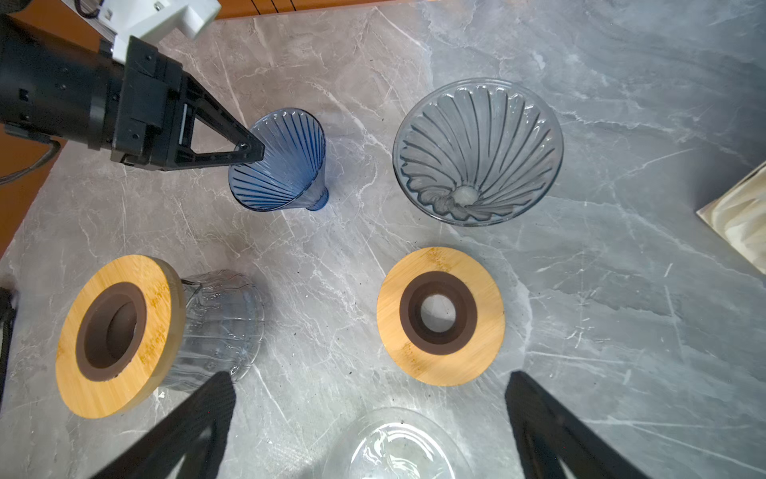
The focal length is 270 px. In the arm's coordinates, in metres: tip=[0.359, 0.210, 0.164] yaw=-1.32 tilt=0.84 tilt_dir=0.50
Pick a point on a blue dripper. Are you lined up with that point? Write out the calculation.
Blue dripper: pixel (285, 166)
Spot straight below the gripper: (414, 357)
Gap right in the picture ~ -0.121 m
Gap up in the picture ~ 0.170 m
Picture right, in the arm's axes = (cos(yaw), sin(yaw)) = (cos(-1.32), sin(-1.32)) = (0.248, -0.969)
Picture up, in the arm's axes = (-sin(yaw), cos(yaw)) = (0.969, 0.248)
Move = gap right * picture right + gap up * picture up = -0.121 * (0.248, -0.969) + 0.170 * (0.969, 0.248) = (0.135, 0.159) m
New position = tip + move = (0.359, 0.210) + (0.135, 0.159) = (0.494, 0.369) m
Length of the move = sqrt(0.135**2 + 0.159**2) = 0.209 m
Lined up (within 0.02 m)? 0.209 >= 0.02, so no
